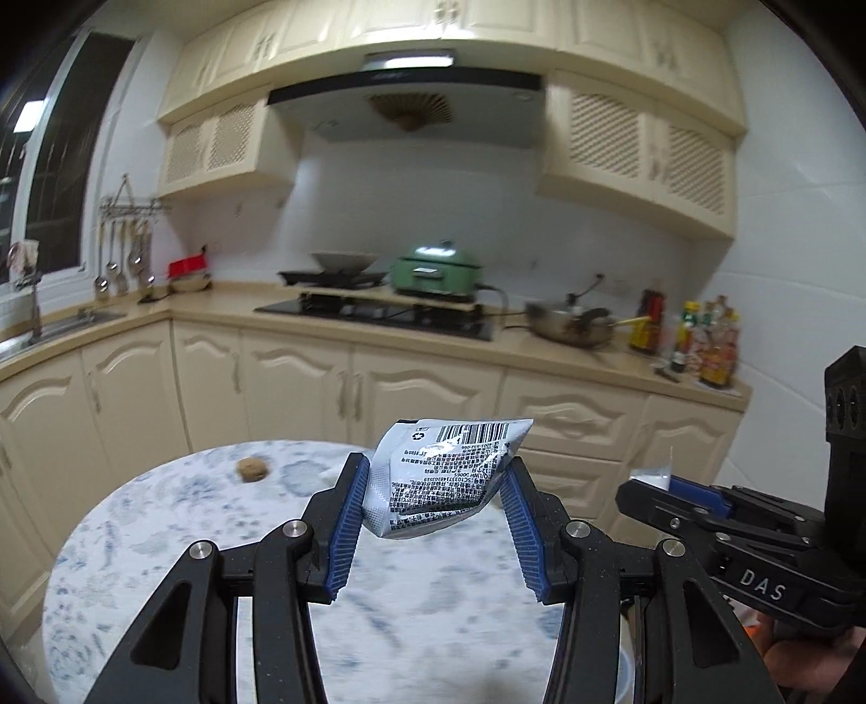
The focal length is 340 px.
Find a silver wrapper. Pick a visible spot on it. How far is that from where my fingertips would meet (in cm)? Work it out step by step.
Where the fingertips would meet: pixel (430, 456), depth ≈ 13.1 cm
Silver wrapper: pixel (444, 477), depth ≈ 10.8 cm
Ahead = object depth - fingertip depth = 10.8 - 13.1 = -2.3 cm
Right of the fingertips ≈ 0.5 cm
Down from the fingertips ≈ 0.1 cm
Straight-line distance = √(ahead² + right² + down²) = √((-2.3)² + 0.5² + 0.1²) = 2.4 cm
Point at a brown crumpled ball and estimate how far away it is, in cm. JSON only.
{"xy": [251, 470], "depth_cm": 38.1}
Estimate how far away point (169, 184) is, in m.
1.180
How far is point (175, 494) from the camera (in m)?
0.314
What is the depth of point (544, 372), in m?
0.798
